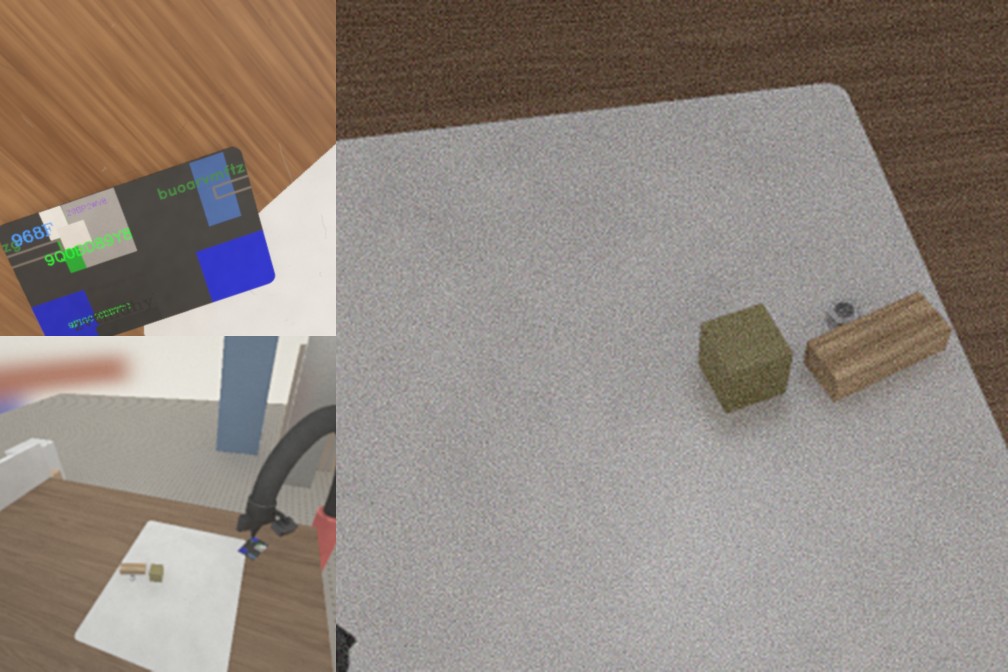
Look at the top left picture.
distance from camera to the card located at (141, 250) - 13 centimeters
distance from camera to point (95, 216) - 13 centimeters
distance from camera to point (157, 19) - 11 centimeters
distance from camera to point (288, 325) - 15 centimeters
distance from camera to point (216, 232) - 14 centimeters
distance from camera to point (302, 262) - 14 centimeters
